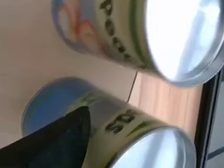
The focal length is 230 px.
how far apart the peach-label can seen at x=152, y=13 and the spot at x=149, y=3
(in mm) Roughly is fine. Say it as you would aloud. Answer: four millimetres
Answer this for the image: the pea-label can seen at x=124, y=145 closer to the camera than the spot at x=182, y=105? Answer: yes
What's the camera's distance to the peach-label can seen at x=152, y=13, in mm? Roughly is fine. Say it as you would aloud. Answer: ninety-one millimetres
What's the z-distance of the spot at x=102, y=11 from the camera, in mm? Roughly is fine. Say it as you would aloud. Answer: one hundred seventeen millimetres
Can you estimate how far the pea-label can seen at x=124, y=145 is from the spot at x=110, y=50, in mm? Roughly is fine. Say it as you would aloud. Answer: fifty-one millimetres
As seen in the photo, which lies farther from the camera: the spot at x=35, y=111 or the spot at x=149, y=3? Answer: the spot at x=35, y=111
